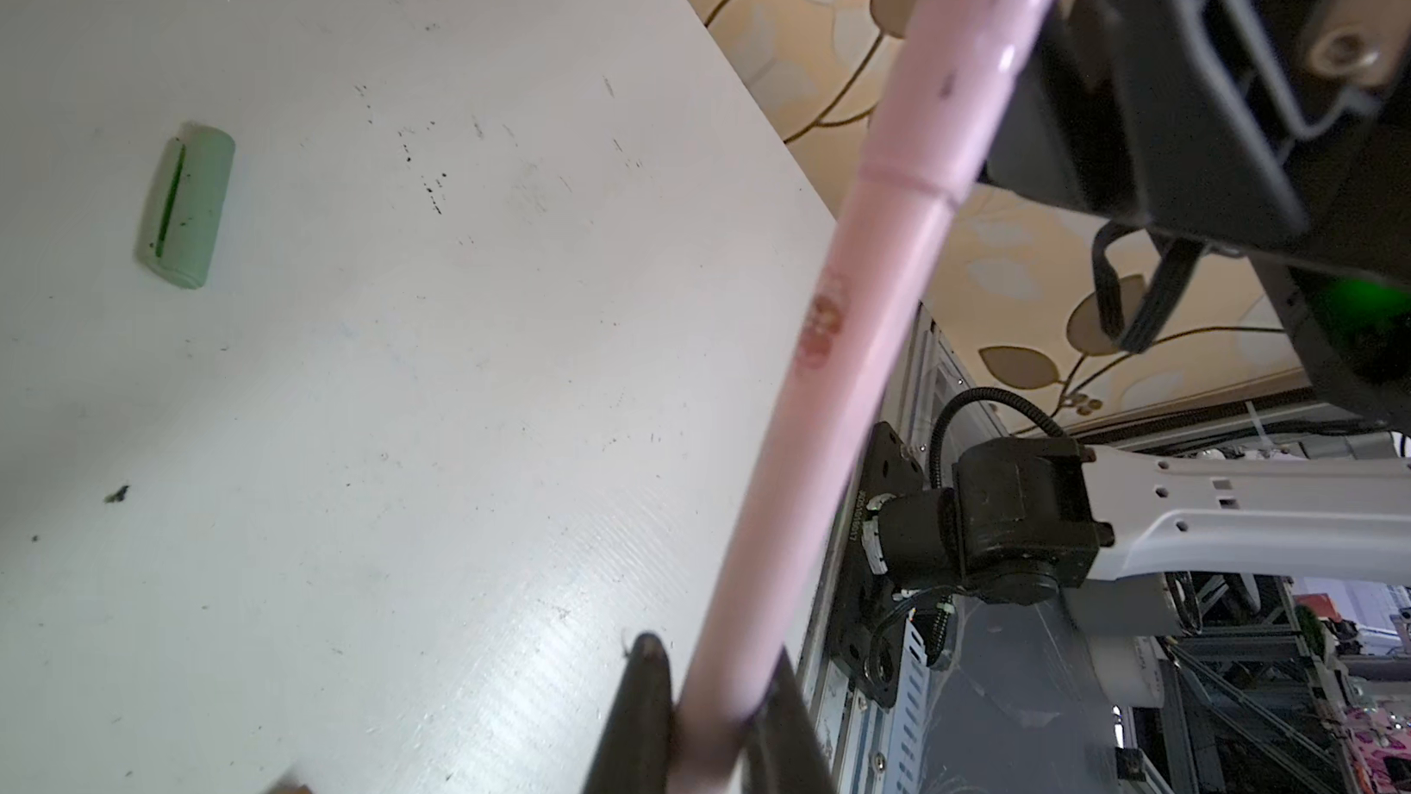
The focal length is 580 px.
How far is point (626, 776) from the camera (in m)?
0.07
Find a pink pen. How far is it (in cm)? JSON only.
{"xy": [851, 378], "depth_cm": 6.4}
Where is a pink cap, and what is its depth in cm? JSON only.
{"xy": [985, 20], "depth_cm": 5.9}
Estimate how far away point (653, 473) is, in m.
0.32
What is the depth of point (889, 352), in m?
0.07
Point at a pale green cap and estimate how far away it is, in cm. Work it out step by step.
Pixel: (185, 209)
Endpoints: (167, 281), (204, 124)
Size in pixels = sqrt((204 - 167)^2 + (281 - 124)^2) = 161 px
Real size ≈ 5.8 cm
Distance from the camera = focal length * real size / size in pixels = 580 * 5.8 / 161 = 20.9 cm
